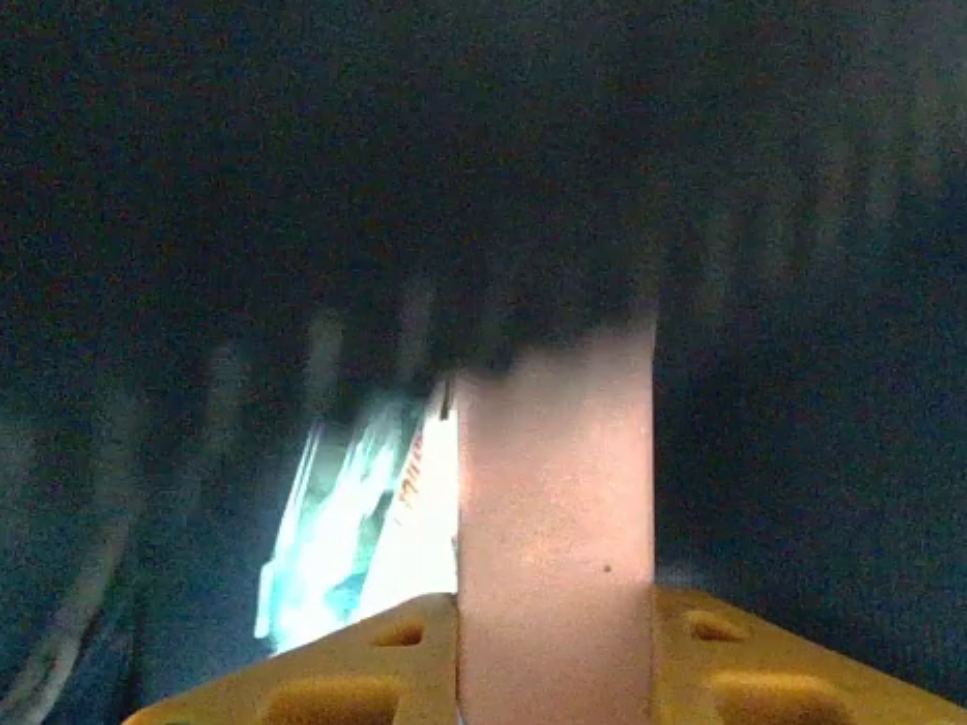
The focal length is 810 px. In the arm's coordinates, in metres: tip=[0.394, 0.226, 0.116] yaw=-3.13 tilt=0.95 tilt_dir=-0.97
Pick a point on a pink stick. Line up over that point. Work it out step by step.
Pink stick: pixel (555, 510)
Spot straight below the gripper: (571, 649)
Error right in the picture ≈ 0.006 m
Error up in the picture ≈ 0.015 m
Picture right, in the arm's axes = (cos(yaw), sin(yaw)) = (cos(-3.13), sin(-3.13)) = (-1.000, -0.012)
Picture up, in the arm's axes = (-sin(yaw), cos(yaw)) = (0.012, -1.000)
Move = error right * picture right + error up * picture up = 0.006 * (-1.000, -0.012) + 0.015 * (0.012, -1.000) = (-0.006, -0.015) m
New position = tip + move = (0.394, 0.226) + (-0.006, -0.015) = (0.388, 0.211) m
Distance to move = sqrt((-0.006)^2 + (-0.015)^2) = 0.016 m
Lined up before the move (within 0.02 m)? 0.016 < 0.02, so yes
